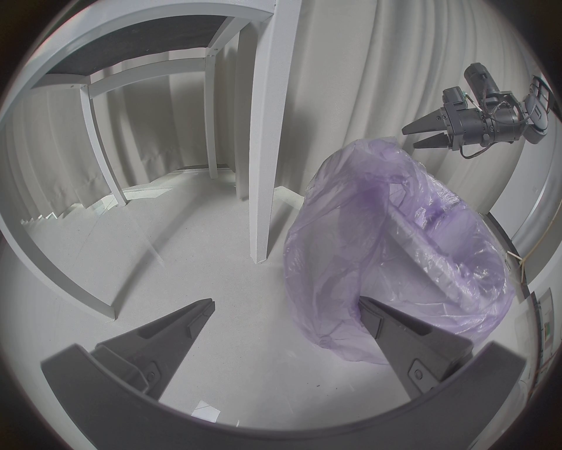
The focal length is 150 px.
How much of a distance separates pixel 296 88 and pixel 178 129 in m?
0.389

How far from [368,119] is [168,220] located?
606 millimetres

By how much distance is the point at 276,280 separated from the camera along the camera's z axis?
279 mm

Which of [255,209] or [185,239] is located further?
[185,239]

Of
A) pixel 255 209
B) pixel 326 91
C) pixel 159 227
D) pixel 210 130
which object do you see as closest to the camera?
pixel 255 209

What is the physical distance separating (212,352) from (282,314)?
128 millimetres

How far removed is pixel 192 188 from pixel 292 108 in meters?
0.392

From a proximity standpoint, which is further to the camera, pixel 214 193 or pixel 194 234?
pixel 214 193

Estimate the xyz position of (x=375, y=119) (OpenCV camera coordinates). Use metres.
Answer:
(0.253, -0.279, 0.307)

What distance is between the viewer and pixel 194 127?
1.319 ft

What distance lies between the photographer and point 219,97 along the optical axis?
327mm

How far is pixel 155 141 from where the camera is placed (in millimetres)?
354

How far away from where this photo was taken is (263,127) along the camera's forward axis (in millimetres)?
124

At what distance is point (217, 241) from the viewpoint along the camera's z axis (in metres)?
0.325

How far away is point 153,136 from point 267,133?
47.4 centimetres

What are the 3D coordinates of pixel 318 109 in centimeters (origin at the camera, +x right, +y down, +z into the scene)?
(9.0, -27.2, 29.7)

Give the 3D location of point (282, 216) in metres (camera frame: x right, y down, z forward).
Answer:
(0.008, -0.024, 0.415)

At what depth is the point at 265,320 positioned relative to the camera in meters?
0.224

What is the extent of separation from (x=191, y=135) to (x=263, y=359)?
62.1 centimetres

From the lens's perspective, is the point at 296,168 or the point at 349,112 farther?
the point at 296,168

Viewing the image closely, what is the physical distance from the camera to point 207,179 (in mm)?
504

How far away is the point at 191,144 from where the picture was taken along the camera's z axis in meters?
0.441

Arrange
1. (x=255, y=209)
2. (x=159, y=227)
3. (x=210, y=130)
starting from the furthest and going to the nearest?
1. (x=210, y=130)
2. (x=159, y=227)
3. (x=255, y=209)
